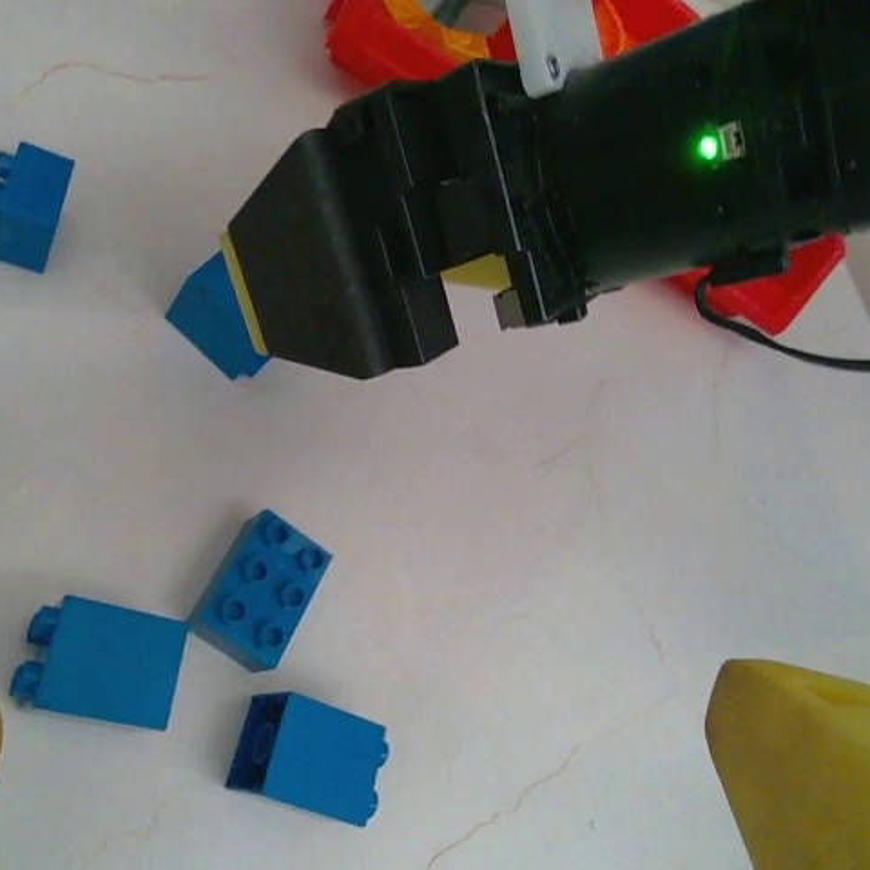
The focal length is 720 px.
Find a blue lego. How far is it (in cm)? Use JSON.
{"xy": [22, 203], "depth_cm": 24.0}
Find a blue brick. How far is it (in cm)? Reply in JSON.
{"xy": [312, 756], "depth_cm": 22.5}
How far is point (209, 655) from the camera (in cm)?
25.1
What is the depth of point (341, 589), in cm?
28.5
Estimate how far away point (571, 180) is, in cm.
16.5
